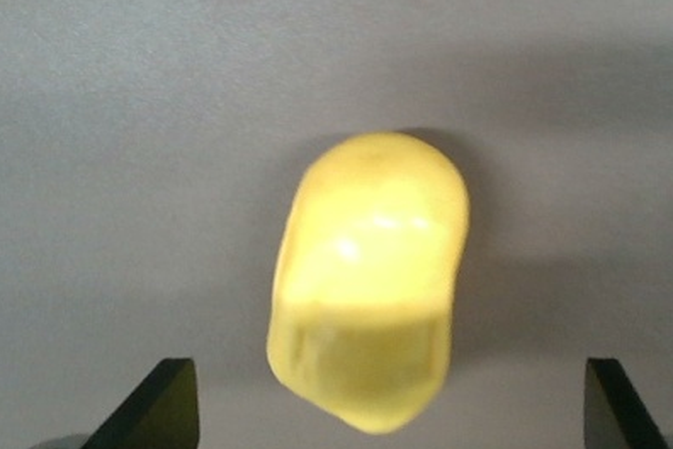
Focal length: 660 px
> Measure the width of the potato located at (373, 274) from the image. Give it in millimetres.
Just about 54 mm.
